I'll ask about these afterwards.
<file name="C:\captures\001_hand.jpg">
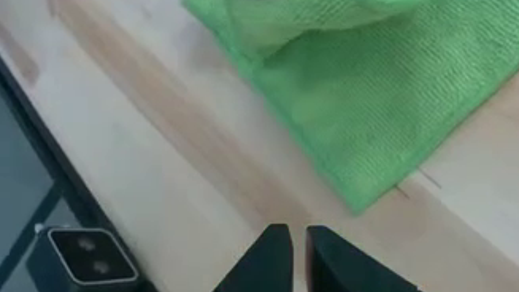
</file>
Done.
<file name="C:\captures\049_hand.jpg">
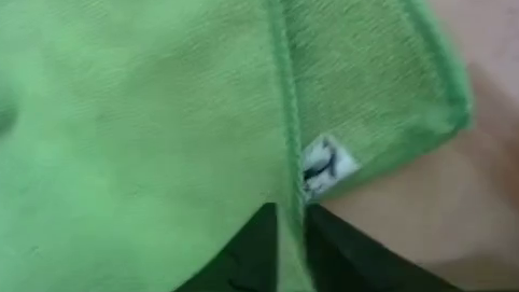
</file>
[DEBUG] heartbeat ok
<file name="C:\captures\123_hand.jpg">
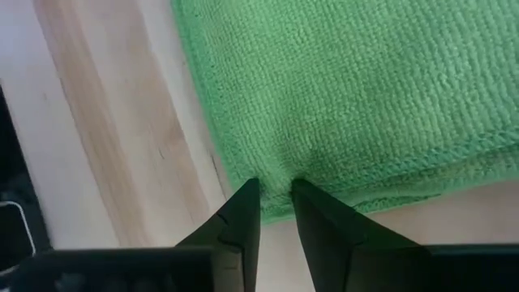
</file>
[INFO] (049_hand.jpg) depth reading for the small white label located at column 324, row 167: 4.5 inches
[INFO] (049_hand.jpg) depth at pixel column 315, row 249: 3.7 inches
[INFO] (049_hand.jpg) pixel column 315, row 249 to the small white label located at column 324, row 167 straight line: 1.2 inches
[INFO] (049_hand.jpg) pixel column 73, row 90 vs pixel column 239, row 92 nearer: pixel column 239, row 92
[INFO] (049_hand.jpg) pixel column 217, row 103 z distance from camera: 4.9 inches
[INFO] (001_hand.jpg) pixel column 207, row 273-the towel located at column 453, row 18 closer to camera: the towel located at column 453, row 18
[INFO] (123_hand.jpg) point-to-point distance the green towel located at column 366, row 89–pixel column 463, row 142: 1.4 inches
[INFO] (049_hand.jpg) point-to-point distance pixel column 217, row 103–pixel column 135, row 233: 2.6 inches
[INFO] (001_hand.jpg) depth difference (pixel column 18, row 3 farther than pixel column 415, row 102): 8.5 inches
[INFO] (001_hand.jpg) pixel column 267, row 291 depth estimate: 2.9 inches
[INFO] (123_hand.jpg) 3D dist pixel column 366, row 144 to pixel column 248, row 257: 2.4 inches
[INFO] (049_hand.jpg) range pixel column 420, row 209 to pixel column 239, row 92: 2.8 inches
